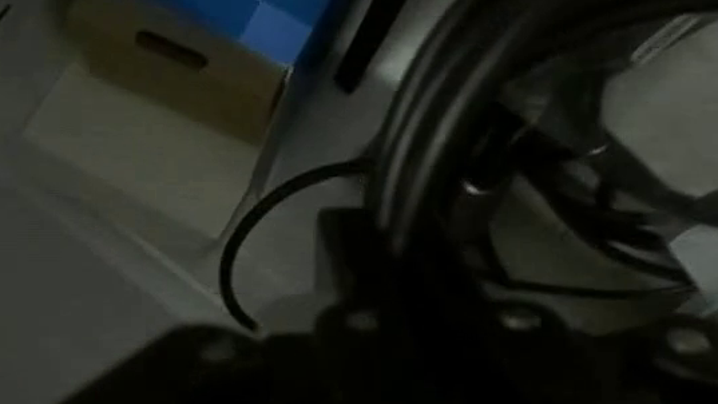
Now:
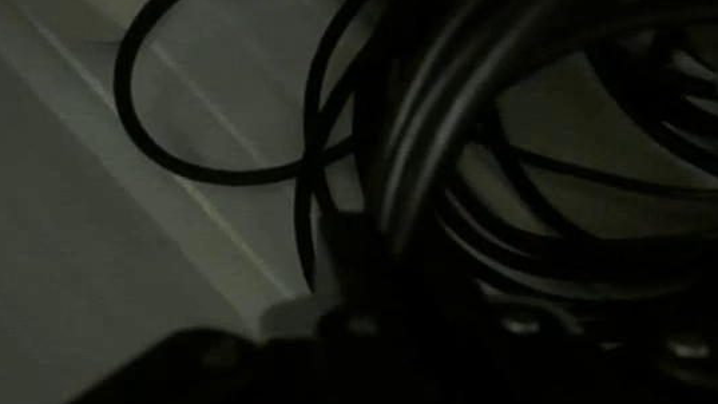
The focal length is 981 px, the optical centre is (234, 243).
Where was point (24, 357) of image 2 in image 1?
out of view
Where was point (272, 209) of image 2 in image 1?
hidden
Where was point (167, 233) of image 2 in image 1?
hidden
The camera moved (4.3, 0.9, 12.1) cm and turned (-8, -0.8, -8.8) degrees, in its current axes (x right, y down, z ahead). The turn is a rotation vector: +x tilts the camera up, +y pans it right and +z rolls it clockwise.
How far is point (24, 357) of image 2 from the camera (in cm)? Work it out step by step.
Same point in image 1: out of view, so can't triangulate
Depth: about 38.9 cm
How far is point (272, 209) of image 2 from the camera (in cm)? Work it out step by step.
Same point in image 1: hidden, so can't triangulate
Depth: about 37.6 cm
